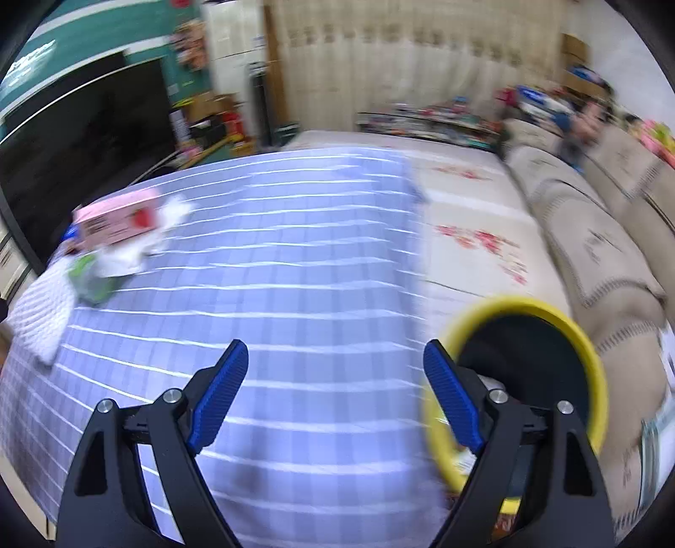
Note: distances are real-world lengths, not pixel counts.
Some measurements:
As the crow flies, the spot at (540,299) to the spot at (391,386) is 97.2 cm.
Of the spot at (235,299) and the spot at (264,412), the one nearer the lens is the spot at (264,412).
distance from the spot at (235,299) to the spot at (153,397) is roughly 10.9 cm
In camera coordinates, the spot at (265,361) has a depth of 16.9 cm.
